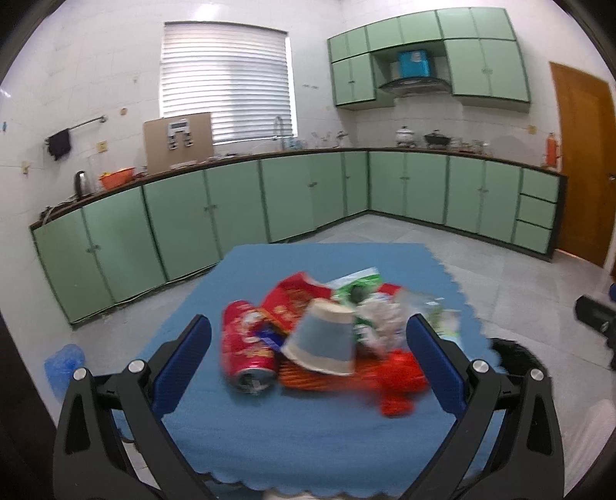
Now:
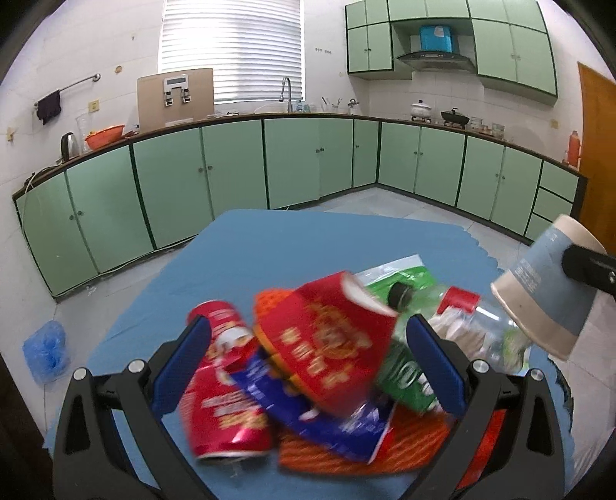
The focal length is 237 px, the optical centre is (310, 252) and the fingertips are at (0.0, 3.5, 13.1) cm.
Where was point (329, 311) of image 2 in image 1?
[299, 292]
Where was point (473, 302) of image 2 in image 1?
[396, 290]
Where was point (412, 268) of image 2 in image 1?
[369, 276]
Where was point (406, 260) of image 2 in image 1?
[365, 271]
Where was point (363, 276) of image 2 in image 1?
[333, 283]
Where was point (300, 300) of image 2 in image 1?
[280, 290]
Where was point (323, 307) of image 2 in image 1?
[294, 291]
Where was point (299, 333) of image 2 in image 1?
[285, 307]
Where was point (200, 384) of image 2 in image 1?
[232, 344]
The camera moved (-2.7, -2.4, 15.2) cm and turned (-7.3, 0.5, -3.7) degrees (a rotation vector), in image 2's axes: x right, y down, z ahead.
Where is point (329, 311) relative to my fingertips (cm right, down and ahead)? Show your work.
Match in image 1: (299, 292)
Lens distortion: small
Without the rotation = (299, 292) rotated by (7.3, -0.5, 3.7) degrees = (296, 261)
Parallax in y = 261 - 311 = -50 px
Pixels from centre = 261 - 252 = 9 px
Depth = (focal length * move down - pixels from centre * move ahead) / parallax = (237 * (-2.4) - 9 * 15.2) / (-50) = (-568.8 - 136.8) / (-50) = -705.6 / (-50) = 14.1 cm
Right of the camera = (x - centre x) * depth / focal length = (329 - 310) * 14.1 / 237 = 1.1 cm
Down from the camera = (y - centre y) * depth / focal length = (311 - 252) * 14.1 / 237 = 3.5 cm
From the fingertips = (right, down, depth) - fingertips = (1.1, 3.5, 14.1) - (0.0, 3.5, 13.1) = (1.1, 0.0, 1.0) cm
Would closing now pinch that exact spot? maybe
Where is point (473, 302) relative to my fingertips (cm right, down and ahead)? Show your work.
Match in image 1: (396, 290)
Lens distortion: too large to triangulate
Estimated depth: about 16.7 cm
Right of the camera: about 14.1 cm
Down from the camera: about 4.4 cm
From the fingertips = (right, down, depth) - fingertips = (14.1, 4.4, 16.7) - (0.0, 3.5, 13.1) = (14.1, 0.9, 3.6) cm
Would closing now pinch that exact spot? no
